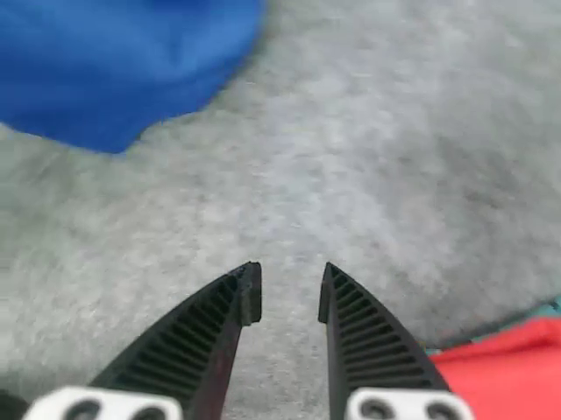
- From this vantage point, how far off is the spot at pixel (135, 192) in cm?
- 23.6 centimeters
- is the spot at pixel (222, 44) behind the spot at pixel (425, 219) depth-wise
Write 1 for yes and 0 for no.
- 0
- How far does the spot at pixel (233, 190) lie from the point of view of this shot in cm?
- 24.0 centimeters
